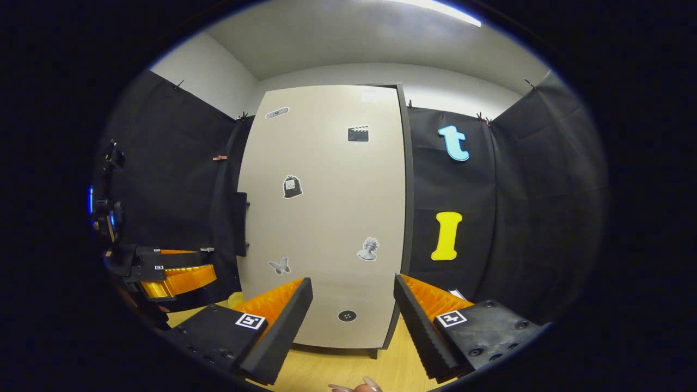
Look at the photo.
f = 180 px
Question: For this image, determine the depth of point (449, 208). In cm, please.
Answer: Roughly 87.4 cm.

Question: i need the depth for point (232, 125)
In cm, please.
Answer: 112.5 cm.

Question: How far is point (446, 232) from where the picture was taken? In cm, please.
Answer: About 86.4 cm.

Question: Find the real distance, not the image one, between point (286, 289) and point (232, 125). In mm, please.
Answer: 1606 mm or so.

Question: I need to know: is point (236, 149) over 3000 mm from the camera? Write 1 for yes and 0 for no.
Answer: 0

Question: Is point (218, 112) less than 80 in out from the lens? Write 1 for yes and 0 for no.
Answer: 1

